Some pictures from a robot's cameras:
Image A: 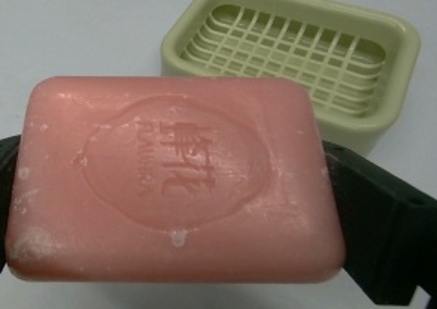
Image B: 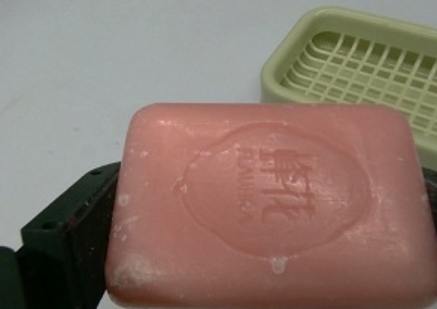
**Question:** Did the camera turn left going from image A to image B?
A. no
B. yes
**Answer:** B.

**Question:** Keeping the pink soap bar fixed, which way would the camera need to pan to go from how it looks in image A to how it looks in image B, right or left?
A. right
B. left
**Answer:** B.

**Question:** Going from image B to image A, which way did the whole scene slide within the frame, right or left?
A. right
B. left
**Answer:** B.

